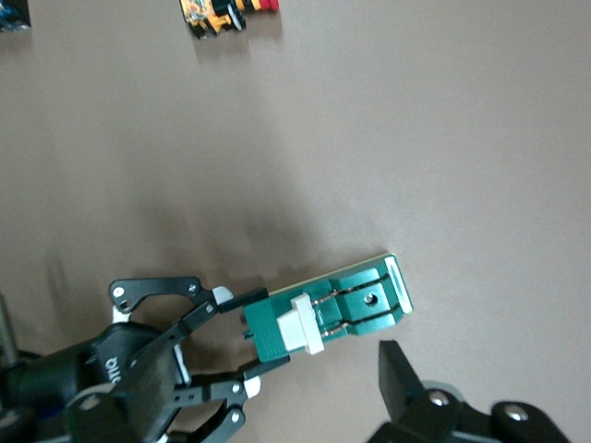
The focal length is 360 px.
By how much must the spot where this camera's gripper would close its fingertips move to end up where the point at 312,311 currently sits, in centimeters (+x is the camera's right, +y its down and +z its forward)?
(2.0, -0.1, 7.3)

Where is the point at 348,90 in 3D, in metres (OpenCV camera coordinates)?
(0.041, -0.108, 0.290)

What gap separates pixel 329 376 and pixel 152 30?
12.74 inches

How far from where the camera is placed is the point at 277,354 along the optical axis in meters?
0.257

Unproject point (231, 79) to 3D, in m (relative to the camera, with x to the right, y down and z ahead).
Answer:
(-0.056, -0.120, 0.297)

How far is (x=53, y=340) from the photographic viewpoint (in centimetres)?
29.8

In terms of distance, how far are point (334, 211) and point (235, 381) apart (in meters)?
0.146

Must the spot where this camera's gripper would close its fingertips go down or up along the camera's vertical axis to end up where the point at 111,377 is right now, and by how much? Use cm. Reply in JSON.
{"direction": "down", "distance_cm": 3.8}

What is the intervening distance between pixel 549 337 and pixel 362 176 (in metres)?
0.191

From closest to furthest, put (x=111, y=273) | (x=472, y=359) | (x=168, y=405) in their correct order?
(x=168, y=405), (x=472, y=359), (x=111, y=273)

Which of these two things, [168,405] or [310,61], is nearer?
[168,405]

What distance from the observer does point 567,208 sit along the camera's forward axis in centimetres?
27.6

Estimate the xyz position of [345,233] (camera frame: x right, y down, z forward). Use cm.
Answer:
(3.8, 0.9, 28.6)

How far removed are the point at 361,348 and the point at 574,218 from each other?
7.67 inches

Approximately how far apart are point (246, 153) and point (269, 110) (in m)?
0.041

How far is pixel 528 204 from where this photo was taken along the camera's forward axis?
0.278m

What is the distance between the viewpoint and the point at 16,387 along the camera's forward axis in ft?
0.673

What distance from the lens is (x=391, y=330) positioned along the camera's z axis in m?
0.281

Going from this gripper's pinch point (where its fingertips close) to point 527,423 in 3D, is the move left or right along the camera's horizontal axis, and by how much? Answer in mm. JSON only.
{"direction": "right", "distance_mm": 70}

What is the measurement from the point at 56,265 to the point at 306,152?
9.10 inches

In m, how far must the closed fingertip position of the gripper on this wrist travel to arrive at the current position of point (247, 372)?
0.109

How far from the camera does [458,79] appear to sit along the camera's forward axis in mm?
285

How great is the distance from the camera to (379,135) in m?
0.287

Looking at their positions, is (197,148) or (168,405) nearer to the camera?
(168,405)

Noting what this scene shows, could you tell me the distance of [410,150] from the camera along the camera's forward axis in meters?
0.285

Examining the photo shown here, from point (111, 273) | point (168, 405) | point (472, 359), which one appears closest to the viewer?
point (168, 405)
